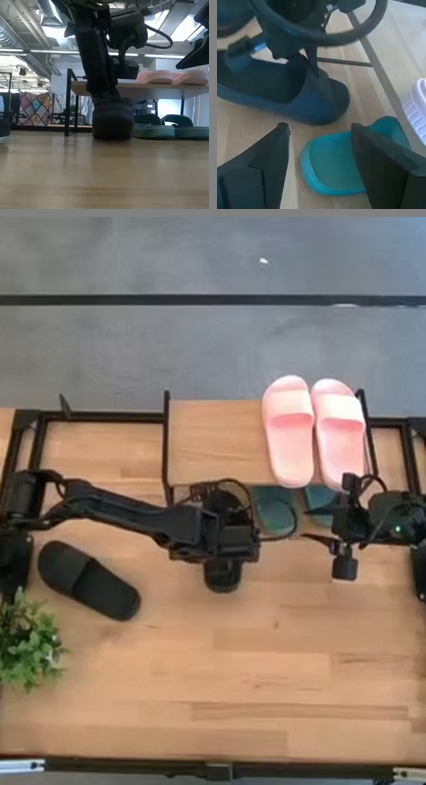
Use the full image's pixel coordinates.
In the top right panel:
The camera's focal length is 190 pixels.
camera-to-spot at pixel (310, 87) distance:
28 centimeters
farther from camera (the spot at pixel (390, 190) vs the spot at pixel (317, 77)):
the spot at pixel (317, 77)
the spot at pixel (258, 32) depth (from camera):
39 centimeters
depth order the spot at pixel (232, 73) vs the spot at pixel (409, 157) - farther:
the spot at pixel (232, 73)
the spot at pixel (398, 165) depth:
6 centimeters
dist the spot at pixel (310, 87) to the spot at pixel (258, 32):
21 centimeters
